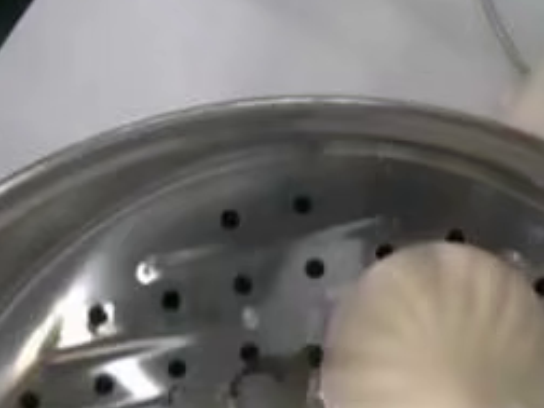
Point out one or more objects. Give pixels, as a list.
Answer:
- pleated bun (439, 335)

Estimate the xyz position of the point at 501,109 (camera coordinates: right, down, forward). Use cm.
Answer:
(12.3, -5.2, 36.9)

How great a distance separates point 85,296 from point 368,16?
0.216 m

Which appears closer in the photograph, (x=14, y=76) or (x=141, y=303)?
(x=141, y=303)

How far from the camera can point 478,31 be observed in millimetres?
375

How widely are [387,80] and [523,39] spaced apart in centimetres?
7.8

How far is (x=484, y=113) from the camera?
371 mm

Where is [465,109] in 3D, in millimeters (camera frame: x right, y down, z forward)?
(104, -52, 374)

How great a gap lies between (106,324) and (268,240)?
0.201ft

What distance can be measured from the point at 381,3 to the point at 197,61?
10.3 centimetres

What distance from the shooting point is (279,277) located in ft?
0.882

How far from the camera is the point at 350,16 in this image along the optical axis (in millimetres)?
386

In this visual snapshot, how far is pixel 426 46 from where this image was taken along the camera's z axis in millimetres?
379

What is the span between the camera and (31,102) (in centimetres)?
41.3

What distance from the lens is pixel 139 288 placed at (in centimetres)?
25.5

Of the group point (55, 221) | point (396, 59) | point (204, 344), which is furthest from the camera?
point (396, 59)

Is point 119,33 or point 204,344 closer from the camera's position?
point 204,344

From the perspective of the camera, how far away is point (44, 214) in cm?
22.3
